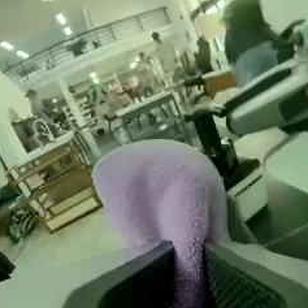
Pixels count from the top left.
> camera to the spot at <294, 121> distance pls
About 0.15 m.
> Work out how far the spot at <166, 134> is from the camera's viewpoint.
About 2.79 m.
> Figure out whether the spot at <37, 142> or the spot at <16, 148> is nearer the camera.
The spot at <16, 148>.
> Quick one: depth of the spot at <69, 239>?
About 1.79 m.
